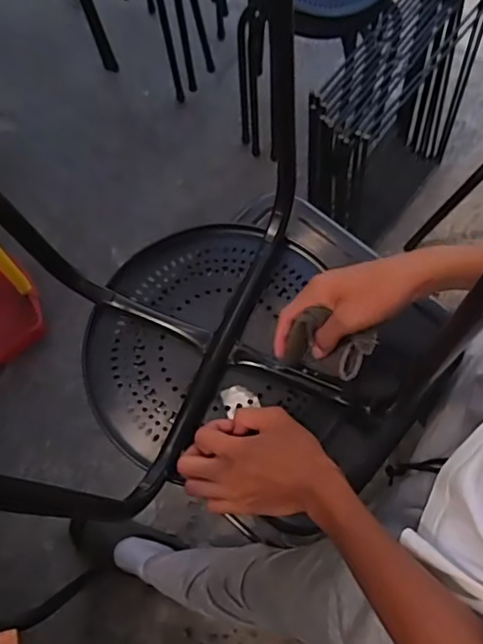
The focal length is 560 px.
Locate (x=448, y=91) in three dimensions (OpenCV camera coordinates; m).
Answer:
(0.563, -0.619, 1.513)

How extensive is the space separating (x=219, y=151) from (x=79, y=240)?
1.516ft

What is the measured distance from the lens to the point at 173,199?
1535 mm

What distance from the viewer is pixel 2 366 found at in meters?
1.32

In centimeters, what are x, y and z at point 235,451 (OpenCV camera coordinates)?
(-0.5, 11.9, 50.5)

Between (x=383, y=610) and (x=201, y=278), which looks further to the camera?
(x=201, y=278)

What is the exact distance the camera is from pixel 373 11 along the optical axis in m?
1.13

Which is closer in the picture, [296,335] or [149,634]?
[296,335]

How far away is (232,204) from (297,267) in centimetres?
90.9

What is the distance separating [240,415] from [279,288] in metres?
0.15

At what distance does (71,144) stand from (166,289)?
1.14 m

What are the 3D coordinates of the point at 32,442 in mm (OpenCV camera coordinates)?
(-470, 278, 1286)

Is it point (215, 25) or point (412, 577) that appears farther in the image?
point (215, 25)

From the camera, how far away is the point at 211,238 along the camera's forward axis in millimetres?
634

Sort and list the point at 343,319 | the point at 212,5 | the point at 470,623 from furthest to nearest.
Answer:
the point at 212,5, the point at 343,319, the point at 470,623

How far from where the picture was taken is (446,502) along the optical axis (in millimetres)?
483

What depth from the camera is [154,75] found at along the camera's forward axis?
1660 mm

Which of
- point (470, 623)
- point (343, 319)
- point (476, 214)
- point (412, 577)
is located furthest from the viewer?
point (476, 214)

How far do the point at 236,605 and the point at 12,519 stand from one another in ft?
2.20

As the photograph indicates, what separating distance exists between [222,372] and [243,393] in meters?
0.03

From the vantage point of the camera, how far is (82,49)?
5.554 feet

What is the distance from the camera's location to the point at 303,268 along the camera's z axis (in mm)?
622

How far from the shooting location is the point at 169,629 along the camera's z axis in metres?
1.16
